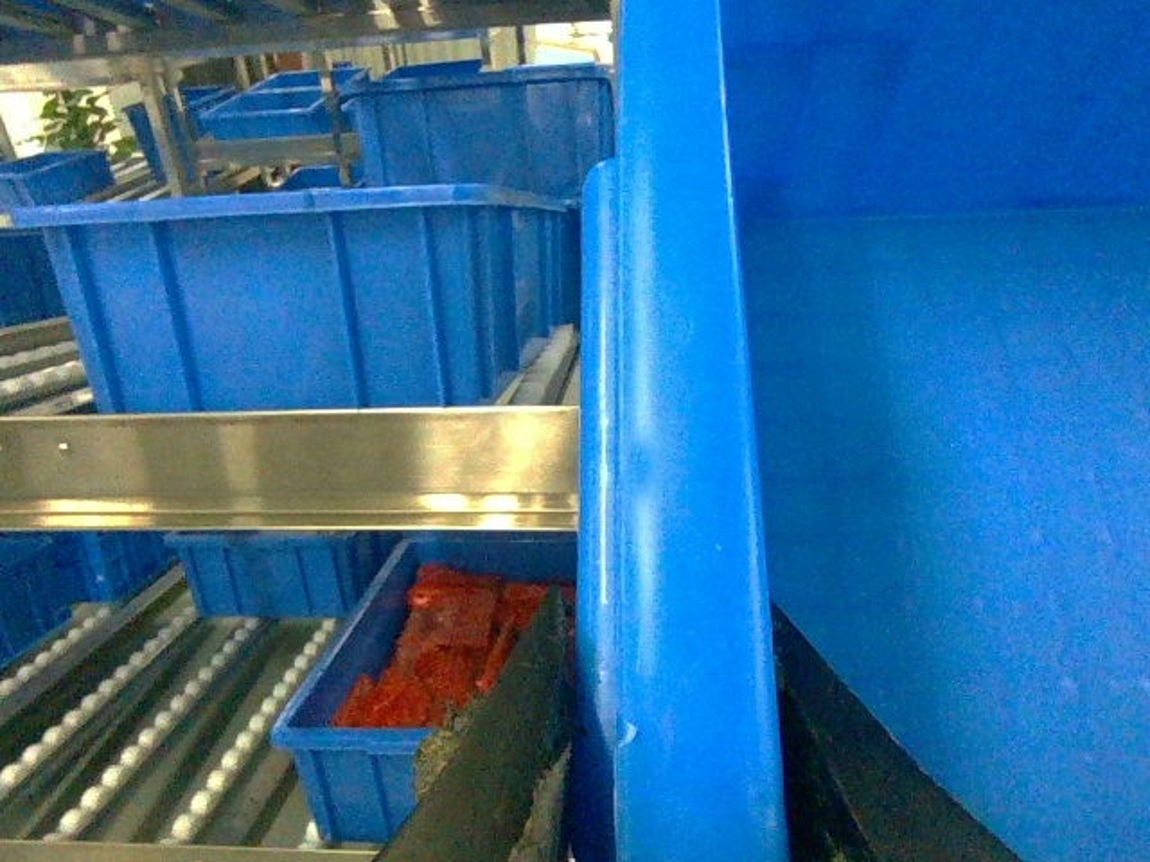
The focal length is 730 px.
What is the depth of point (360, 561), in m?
1.217
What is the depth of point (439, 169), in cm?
102.0
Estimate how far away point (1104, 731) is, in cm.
20.1
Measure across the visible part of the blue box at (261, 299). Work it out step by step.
Physical size ≈ 41.7 cm
Edge pixels: (65, 304), (554, 293)
Size in pixels = √((554 − 65)² + (304 − 293)²) = 489 px
